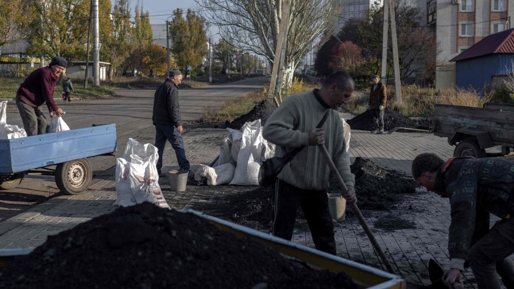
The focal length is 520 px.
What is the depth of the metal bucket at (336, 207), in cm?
660.9
